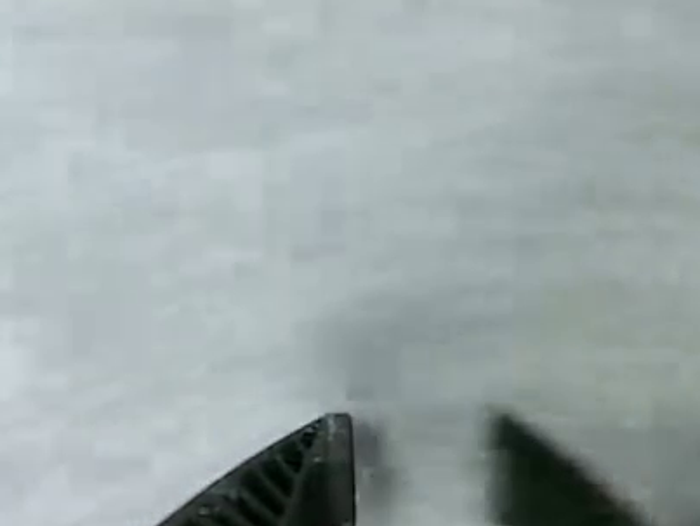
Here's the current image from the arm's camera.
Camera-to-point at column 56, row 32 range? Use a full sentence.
The point at column 56, row 32 lies at roughly 4.8 in from the camera.
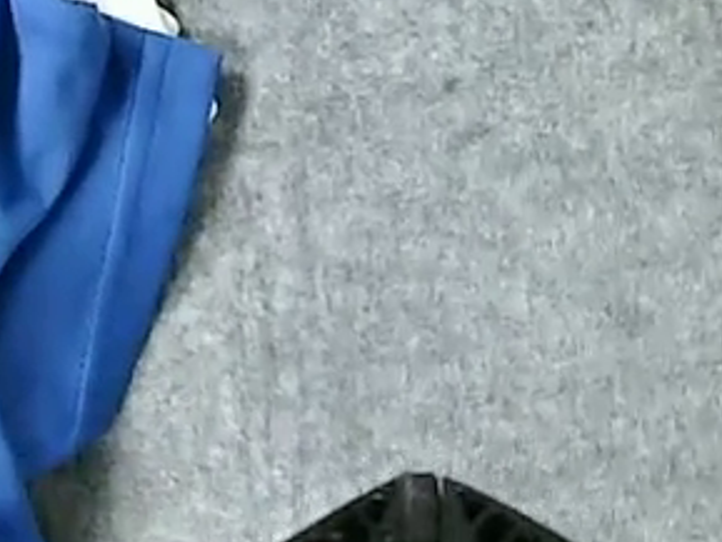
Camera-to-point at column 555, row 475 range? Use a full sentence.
The point at column 555, row 475 lies at roughly 11.0 in from the camera.
